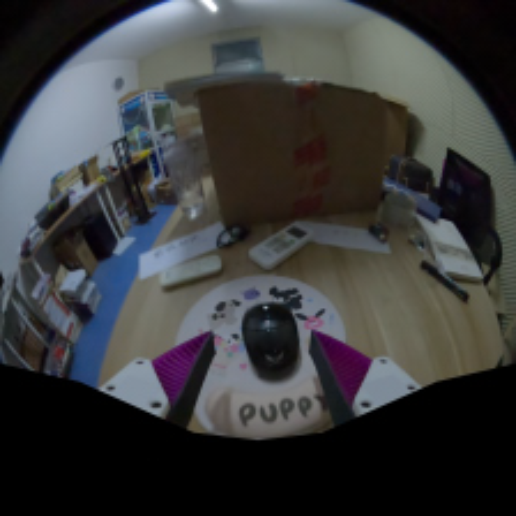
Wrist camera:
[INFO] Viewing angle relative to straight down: 49°
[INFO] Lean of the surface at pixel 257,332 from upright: 68°
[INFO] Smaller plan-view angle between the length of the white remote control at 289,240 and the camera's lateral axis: 40°
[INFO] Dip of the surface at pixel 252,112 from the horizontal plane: 89°
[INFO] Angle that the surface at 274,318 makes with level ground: 11°
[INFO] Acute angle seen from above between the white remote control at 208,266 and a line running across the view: 17°
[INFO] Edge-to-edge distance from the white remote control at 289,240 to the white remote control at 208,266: 2.1 inches
